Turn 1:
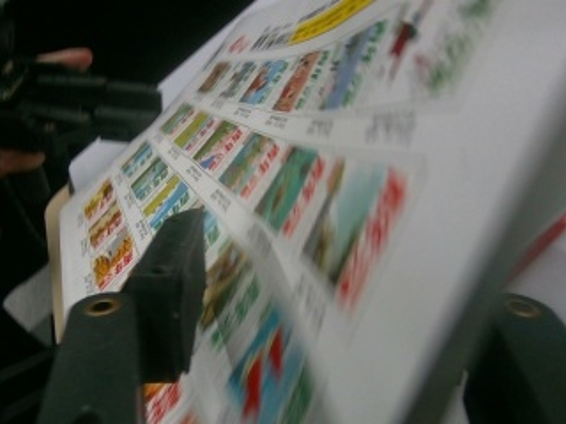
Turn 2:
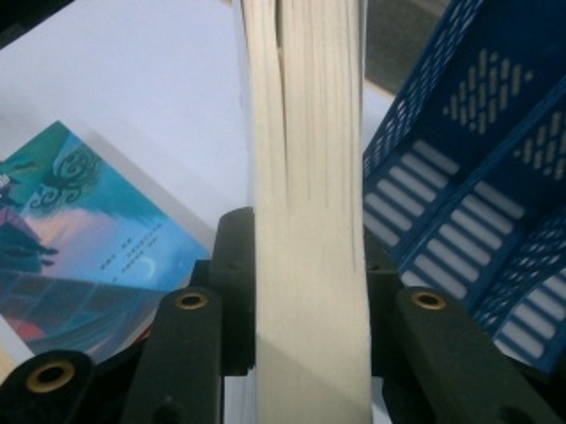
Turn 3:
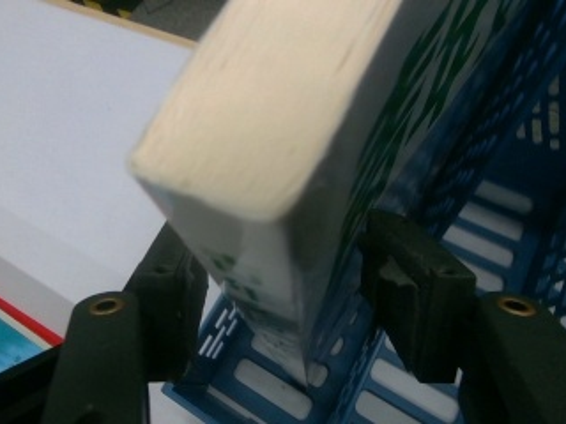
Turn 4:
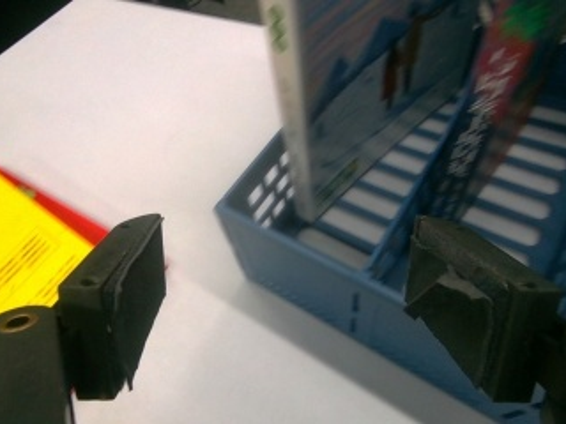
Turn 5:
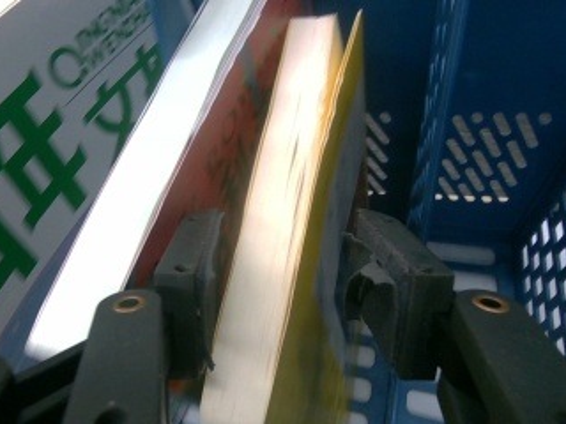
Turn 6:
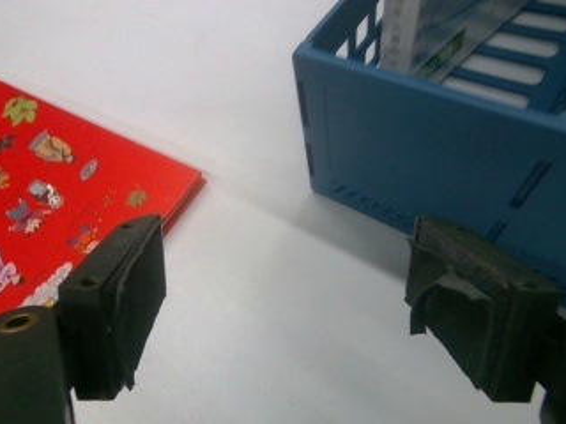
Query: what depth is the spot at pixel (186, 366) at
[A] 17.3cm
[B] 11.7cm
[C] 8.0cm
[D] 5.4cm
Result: [A] 17.3cm
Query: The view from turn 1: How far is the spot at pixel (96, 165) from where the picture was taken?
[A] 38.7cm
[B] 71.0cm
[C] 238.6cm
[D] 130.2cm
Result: [A] 38.7cm
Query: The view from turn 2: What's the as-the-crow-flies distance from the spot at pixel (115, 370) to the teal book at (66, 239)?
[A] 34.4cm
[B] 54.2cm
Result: [A] 34.4cm
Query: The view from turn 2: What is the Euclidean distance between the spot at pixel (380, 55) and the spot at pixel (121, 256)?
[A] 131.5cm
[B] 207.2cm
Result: [A] 131.5cm
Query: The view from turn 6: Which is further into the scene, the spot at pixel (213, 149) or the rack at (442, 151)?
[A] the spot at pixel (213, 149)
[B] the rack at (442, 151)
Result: [A] the spot at pixel (213, 149)
